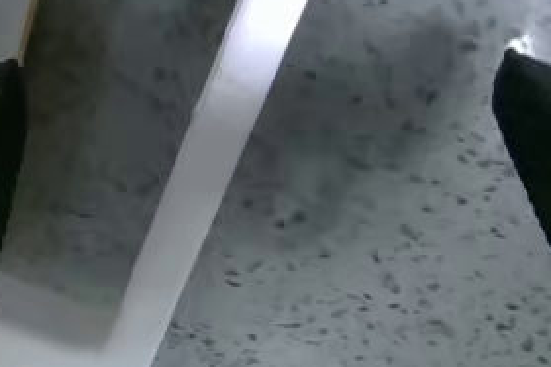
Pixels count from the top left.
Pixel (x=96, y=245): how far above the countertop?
About 0 cm.
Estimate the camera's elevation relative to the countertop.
About 15 cm.
